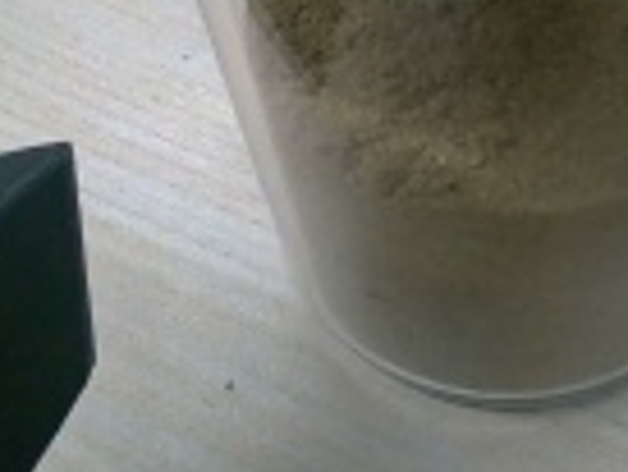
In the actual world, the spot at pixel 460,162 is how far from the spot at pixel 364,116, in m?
0.011 meters
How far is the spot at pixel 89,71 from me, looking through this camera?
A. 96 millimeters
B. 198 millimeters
B
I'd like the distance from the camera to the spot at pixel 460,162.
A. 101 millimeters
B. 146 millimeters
A
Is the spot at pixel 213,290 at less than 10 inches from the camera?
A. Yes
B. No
A
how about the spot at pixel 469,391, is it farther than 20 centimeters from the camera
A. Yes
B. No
B
